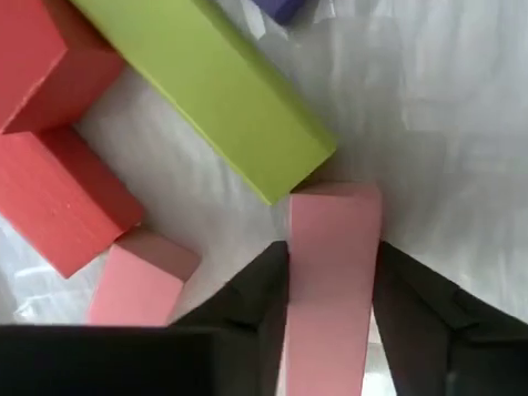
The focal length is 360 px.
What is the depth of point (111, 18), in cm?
8.3
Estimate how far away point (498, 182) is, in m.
0.10
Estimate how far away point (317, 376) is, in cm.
10.7
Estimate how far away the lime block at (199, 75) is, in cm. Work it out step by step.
Real size ≈ 2.4 cm
Edges: (171, 103), (241, 35)
Apparent size = sqrt((241 - 171)^2 + (103 - 35)^2) = 98 px
Depth = focal length * real size / apparent size = 360 * 2.4 / 98 = 8.8 cm
